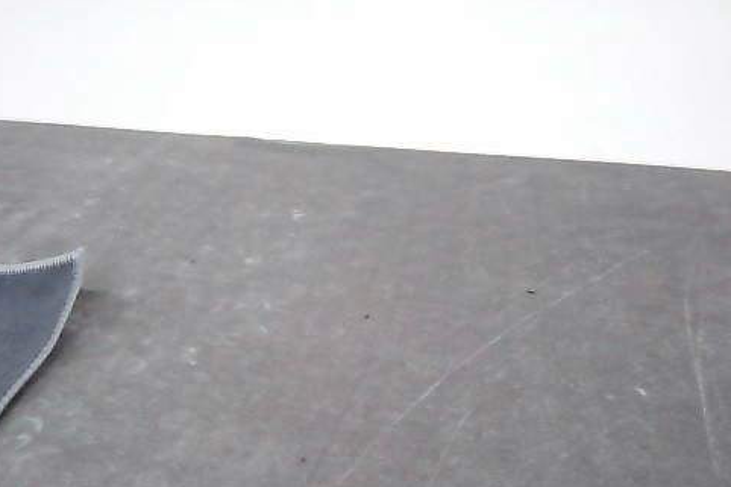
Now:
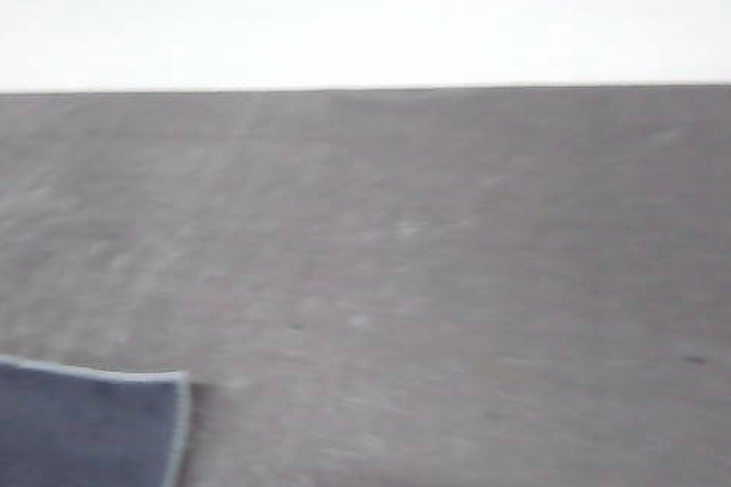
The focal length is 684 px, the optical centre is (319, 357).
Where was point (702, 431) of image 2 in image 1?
[543, 329]
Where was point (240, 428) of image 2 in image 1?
[129, 317]
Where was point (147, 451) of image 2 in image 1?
[31, 328]
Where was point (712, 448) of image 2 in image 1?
[551, 339]
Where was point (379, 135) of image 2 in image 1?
[276, 163]
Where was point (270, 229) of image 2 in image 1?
[172, 206]
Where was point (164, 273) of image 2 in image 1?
[65, 224]
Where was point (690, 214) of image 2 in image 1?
[529, 219]
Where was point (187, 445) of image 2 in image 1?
[73, 326]
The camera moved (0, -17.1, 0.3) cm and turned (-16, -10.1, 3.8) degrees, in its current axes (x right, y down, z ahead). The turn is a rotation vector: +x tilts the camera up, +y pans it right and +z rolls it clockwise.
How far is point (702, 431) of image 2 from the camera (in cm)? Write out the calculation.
Match in image 1: (543, 329)
Lens distortion: small
Corrected for the turn = (543, 329) rotated by (16, 10.1, -3.8) degrees = (696, 97)
Shift in y = 97 - 431 = -334 px
Pixels from centre = 97 - 357 = -260 px
Depth = (focal length · move down - pixels from centre · move ahead) / shift = (684 · (-17.1) - (-260) · 0.3) / (-334) = (-11696.4 - (-78)) / (-334) = -11618.4 / (-334) = 34.8 cm
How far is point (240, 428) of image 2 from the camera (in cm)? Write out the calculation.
Match in image 1: (129, 317)
Lens distortion: small
Corrected for the turn = (129, 317) rotated by (16, 10.1, -3.8) degrees = (239, 131)
Shift in y = 131 - 428 = -297 px
Pixels from centre = 131 - 357 = -226 px
Depth = (focal length · move down - pixels from centre · move ahead) / shift = (684 · (-17.1) - (-226) · 0.3) / (-297) = (-11696.4 - (-67.8)) / (-297) = -11628.6 / (-297) = 39.2 cm
